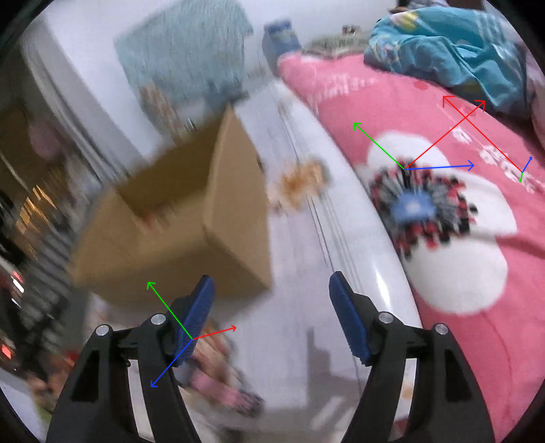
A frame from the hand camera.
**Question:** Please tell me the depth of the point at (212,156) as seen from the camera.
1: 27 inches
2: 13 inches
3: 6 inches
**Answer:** 2

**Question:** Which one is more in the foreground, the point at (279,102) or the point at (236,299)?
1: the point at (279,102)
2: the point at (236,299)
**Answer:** 2

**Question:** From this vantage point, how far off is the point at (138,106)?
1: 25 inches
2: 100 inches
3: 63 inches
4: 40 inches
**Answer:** 3

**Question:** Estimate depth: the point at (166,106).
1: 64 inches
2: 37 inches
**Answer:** 1

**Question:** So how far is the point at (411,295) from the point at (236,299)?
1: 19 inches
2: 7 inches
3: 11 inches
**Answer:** 2

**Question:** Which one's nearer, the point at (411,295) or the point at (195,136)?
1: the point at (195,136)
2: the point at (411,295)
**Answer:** 2

